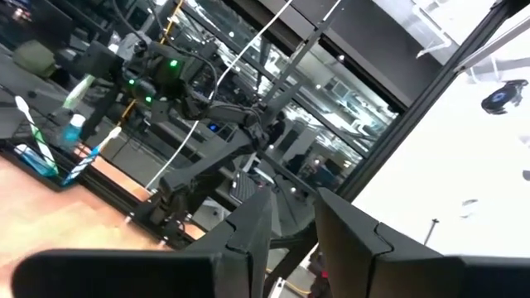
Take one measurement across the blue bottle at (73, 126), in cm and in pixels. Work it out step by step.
True span ~ 8.9 cm
Edge pixels: (66, 148), (77, 114)
Span in pixels = sqrt((77 - 66)**2 + (148 - 114)**2) = 36 px
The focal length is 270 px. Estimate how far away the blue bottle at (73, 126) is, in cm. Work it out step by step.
Distance = focal length * true span / span in pixels = 270 * 8.9 / 36 = 66.8 cm
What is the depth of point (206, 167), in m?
0.739
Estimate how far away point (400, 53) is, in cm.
326.7
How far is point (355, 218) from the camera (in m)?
0.077
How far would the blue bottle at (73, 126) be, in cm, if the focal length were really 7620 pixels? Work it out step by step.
Distance = focal length * true span / span in pixels = 7620 * 8.9 / 36 = 1883.8 cm
